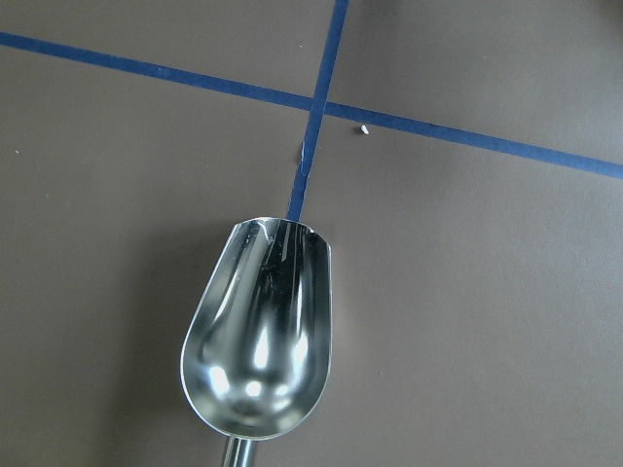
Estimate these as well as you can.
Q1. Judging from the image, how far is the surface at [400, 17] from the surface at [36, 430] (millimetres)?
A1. 417 millimetres

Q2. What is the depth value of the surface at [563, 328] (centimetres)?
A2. 33.8 centimetres

